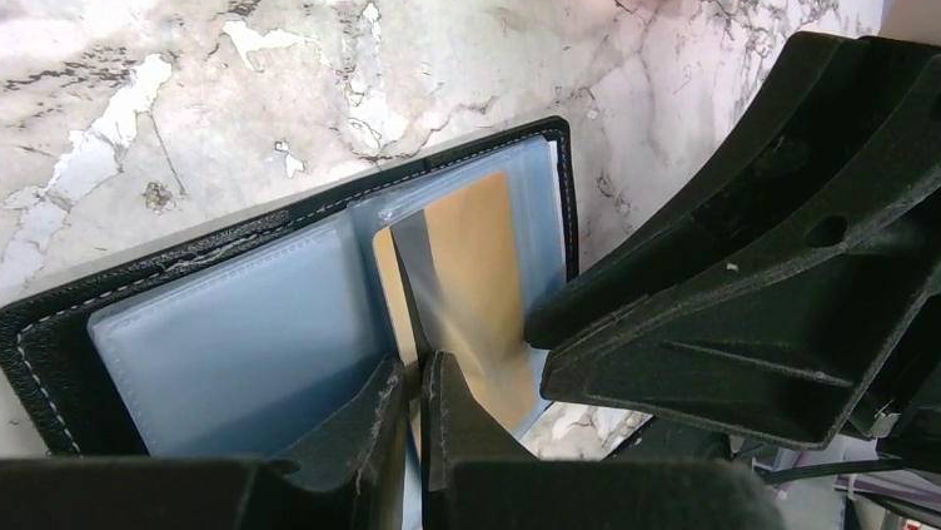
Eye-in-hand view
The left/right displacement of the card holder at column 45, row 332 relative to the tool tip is 6.4 cm to the left.
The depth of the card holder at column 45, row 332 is 9.5 cm.
